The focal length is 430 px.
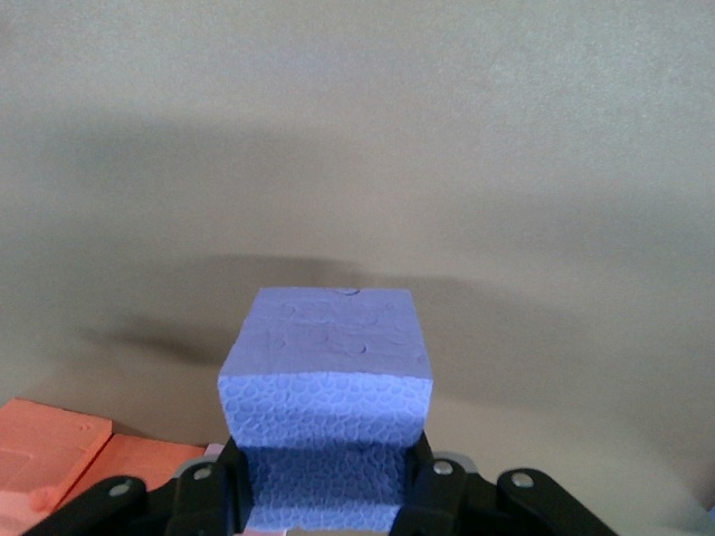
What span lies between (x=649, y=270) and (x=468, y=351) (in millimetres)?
103

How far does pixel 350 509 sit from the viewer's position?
0.434 feet

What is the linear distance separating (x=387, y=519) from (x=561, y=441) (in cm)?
17.9

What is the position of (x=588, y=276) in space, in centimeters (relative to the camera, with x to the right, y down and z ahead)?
(12.1, 0.3, 22.7)

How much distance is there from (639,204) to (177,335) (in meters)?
0.256

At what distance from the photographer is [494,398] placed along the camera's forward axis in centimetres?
25.7

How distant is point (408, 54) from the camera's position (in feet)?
0.630

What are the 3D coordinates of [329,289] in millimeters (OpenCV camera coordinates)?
(-12, 8, 165)

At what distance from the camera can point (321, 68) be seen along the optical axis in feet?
0.640

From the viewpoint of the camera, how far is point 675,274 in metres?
0.226

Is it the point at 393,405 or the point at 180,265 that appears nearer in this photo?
the point at 393,405

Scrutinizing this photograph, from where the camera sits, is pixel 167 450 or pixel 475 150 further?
pixel 167 450

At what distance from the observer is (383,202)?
0.710ft

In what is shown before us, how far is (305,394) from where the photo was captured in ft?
0.386

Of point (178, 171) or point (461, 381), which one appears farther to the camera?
point (461, 381)

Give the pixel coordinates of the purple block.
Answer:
[323, 391]

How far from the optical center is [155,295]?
0.238 meters

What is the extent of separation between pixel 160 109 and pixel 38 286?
12.5 cm
